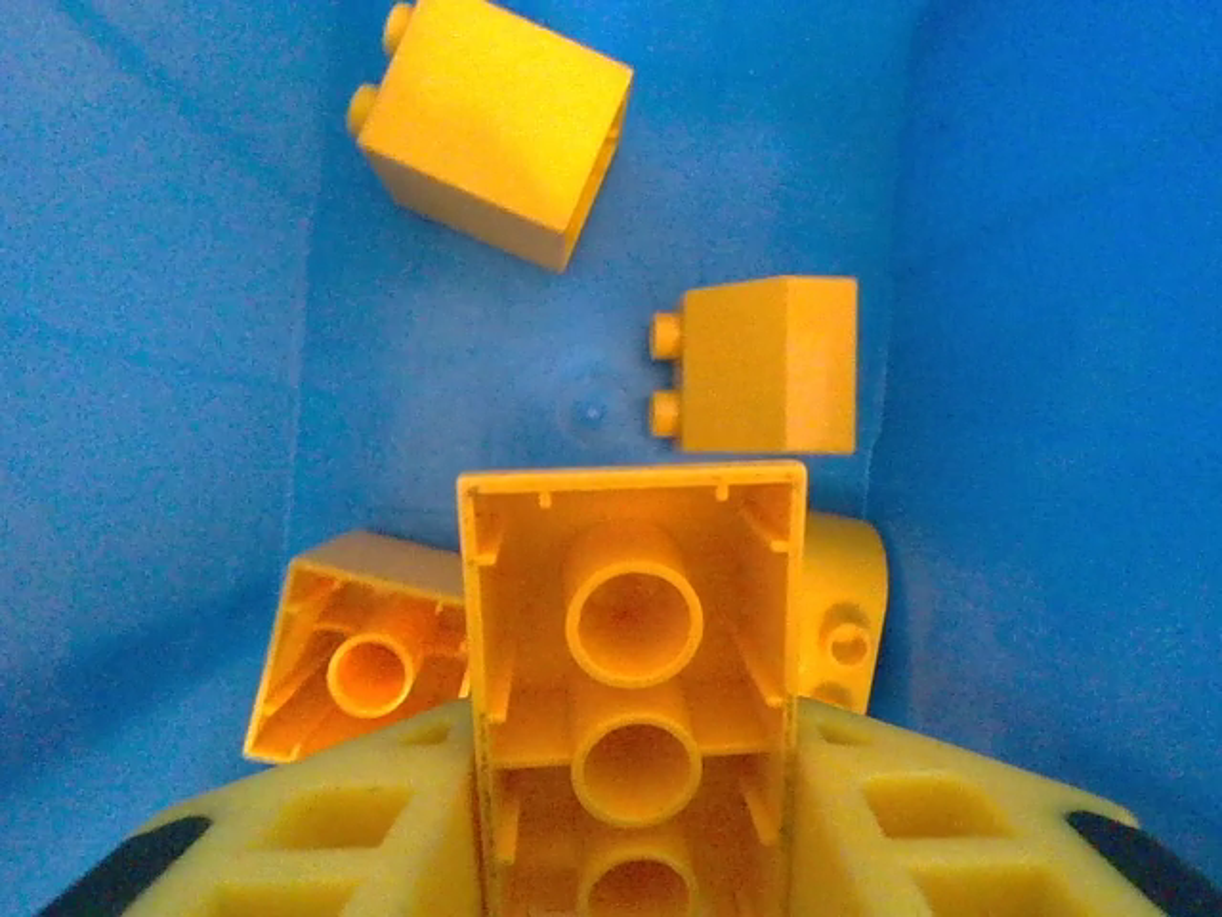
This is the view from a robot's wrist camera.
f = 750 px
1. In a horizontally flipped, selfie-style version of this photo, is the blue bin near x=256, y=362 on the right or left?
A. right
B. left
A
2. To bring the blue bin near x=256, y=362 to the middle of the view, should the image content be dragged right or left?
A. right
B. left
A
